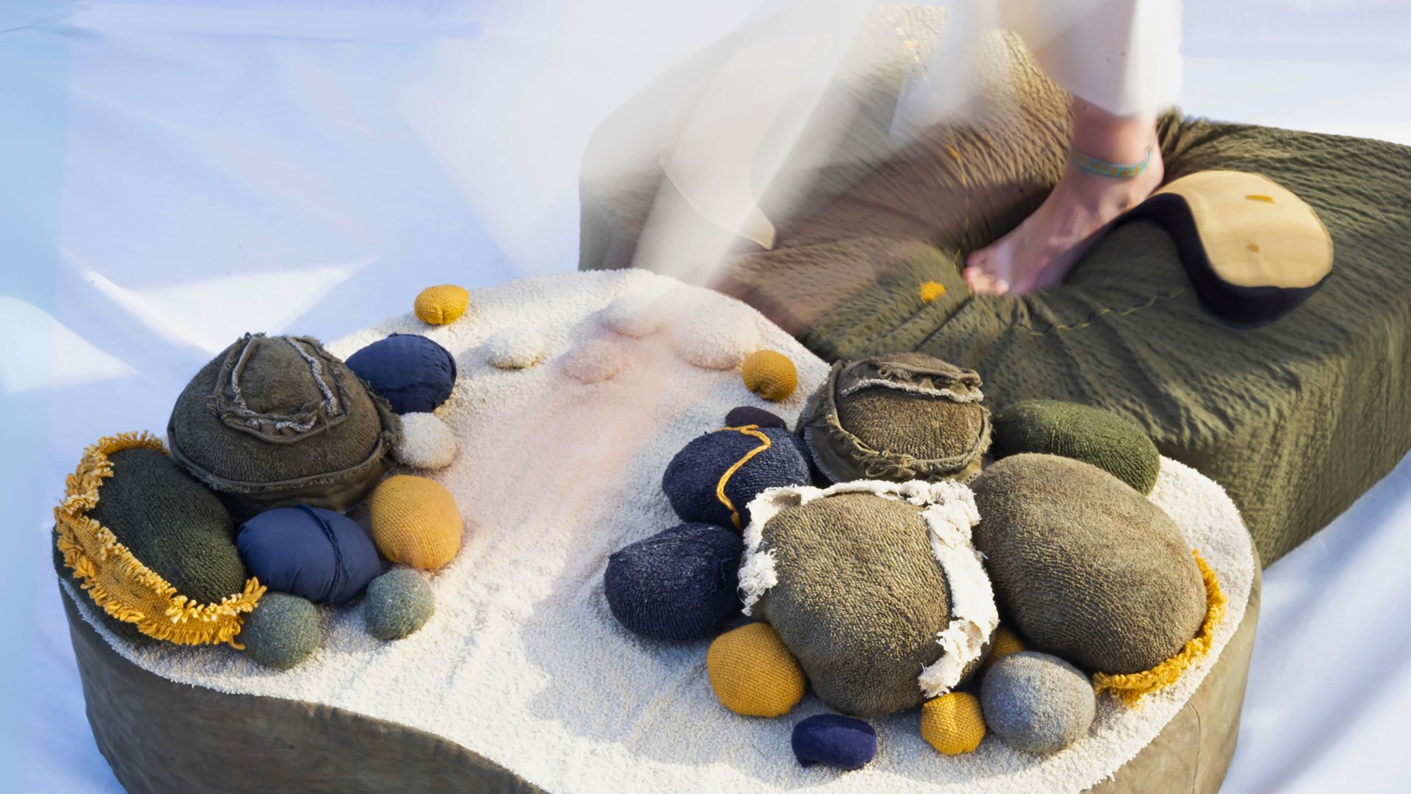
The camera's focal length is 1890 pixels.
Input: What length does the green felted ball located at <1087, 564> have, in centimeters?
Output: 19.9 cm
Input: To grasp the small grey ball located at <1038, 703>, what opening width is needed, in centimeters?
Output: 8.4 cm
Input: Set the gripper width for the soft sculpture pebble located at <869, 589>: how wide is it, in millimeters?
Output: 204 mm
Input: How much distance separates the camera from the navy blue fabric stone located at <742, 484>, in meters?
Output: 1.517 m
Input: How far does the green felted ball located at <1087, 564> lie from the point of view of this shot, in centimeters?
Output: 140.6 cm
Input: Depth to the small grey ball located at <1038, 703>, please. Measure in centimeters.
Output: 137.0 cm
